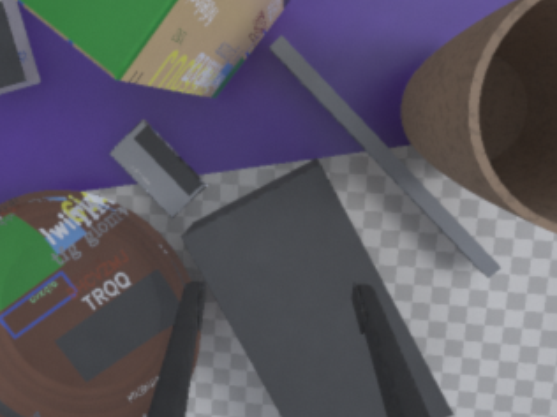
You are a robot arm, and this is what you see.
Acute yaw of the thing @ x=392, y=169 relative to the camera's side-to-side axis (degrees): 47
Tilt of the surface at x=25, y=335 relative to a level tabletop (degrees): 0
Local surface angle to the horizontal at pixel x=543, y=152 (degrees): 84
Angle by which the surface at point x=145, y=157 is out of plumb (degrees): 90
